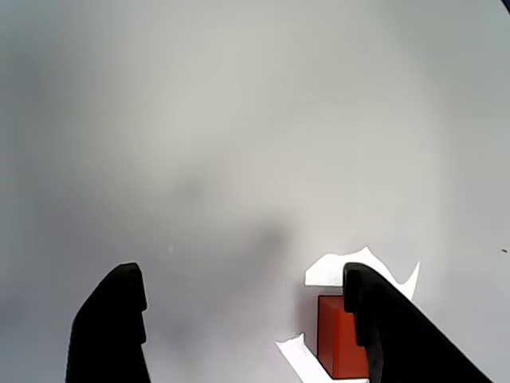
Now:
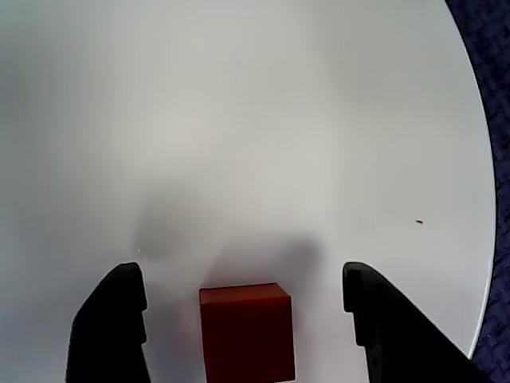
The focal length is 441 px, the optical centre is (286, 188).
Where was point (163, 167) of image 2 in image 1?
[286, 192]
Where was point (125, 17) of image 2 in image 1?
[250, 51]
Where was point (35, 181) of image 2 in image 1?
[162, 193]
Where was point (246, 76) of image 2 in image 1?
[356, 119]
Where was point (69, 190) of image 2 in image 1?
[197, 205]
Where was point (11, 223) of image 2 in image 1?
[133, 230]
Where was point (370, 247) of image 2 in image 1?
[442, 268]
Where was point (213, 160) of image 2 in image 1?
[328, 189]
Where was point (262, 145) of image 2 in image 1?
[367, 180]
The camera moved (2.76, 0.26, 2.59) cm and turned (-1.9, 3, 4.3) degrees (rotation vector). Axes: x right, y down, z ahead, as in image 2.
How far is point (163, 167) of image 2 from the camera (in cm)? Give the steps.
Match in image 1: (286, 192)
Lens distortion: small
Without the rotation = (286, 192) rotated by (1.9, -3, -4.3) degrees = (263, 178)
Disparity in x = 263 - 163 = 100 px
Pixels from centre = 263 - 286 = -23 px
Depth = (focal length · move right - pixels from centre · move ahead) / disparity = (441 · 2.76 - (-23) · 2.59) / 100 = (1217.16 - (-59.57)) / 100 = 1276.73 / 100 = 12.8 cm
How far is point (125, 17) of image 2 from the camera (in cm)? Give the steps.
Match in image 1: (250, 51)
Lens distortion: too large to triangulate
Estimated depth ≈ 12.3 cm
